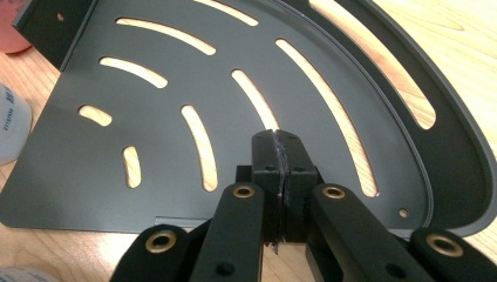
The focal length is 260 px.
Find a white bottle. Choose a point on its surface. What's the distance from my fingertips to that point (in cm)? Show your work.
Where the fingertips would meet: pixel (268, 155), depth ≈ 11.2 cm
White bottle: pixel (14, 107), depth ≈ 14.4 cm
Ahead = object depth − fingertip depth = 14.4 − 11.2 = 3.2 cm
Right of the fingertips ≈ -14.2 cm
Down from the fingertips ≈ -2.5 cm
Total distance = √(ahead² + right² + down²) = √(3.2² + (-14.2)² + (-2.5)²) = 14.8 cm
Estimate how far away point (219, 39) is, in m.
0.182
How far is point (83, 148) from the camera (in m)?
0.148
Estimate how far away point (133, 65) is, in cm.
17.5
